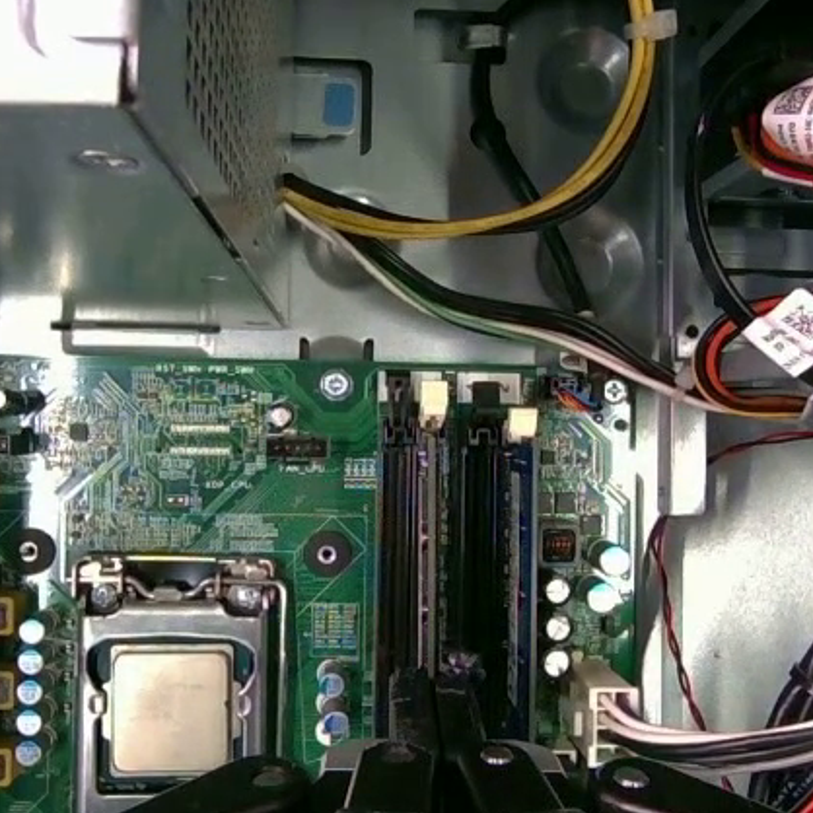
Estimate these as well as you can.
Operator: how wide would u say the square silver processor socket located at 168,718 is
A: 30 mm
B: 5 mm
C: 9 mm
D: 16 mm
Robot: A: 30 mm
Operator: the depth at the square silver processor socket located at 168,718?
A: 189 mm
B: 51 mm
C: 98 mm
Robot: A: 189 mm
